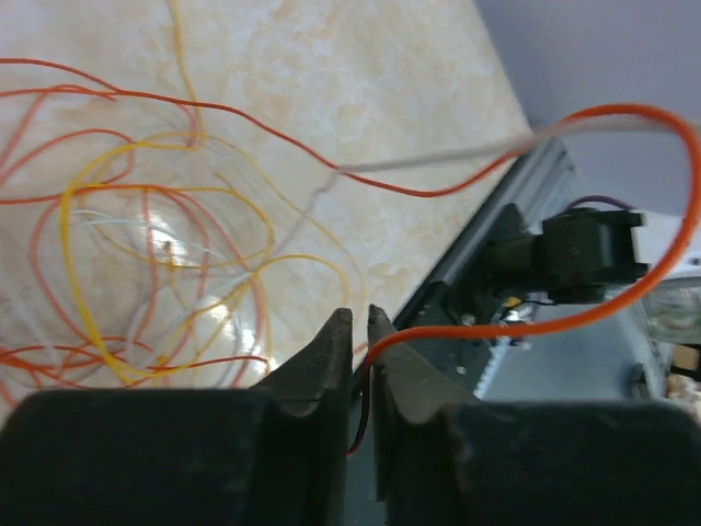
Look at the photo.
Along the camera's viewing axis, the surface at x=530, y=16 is 590 mm out.
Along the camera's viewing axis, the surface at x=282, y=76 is 342 mm out.
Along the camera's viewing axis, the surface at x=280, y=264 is 321 mm out.
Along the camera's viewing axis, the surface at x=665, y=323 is 833 mm out.
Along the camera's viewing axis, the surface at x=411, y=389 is 79 mm out.
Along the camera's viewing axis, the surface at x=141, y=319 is 254 mm out.
